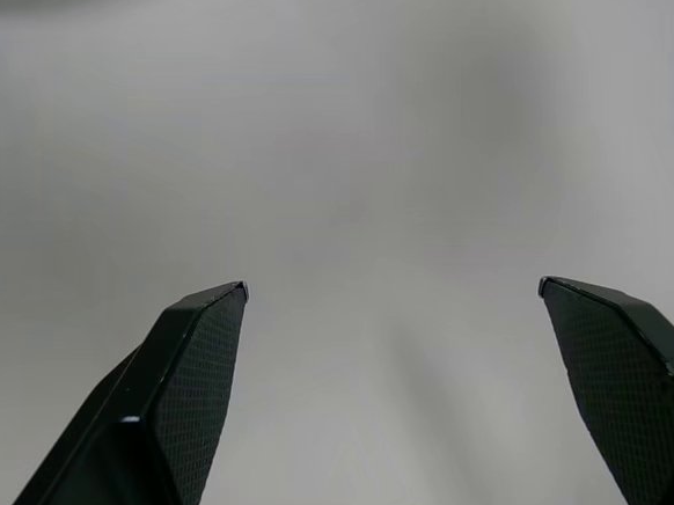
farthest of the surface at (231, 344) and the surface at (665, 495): the surface at (231, 344)
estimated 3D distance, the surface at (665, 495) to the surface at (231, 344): 75 mm
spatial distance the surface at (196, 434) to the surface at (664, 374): 69 mm
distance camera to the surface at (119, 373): 66 mm
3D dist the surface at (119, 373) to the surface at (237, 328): 34 mm
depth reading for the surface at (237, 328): 99 mm
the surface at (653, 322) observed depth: 72 mm
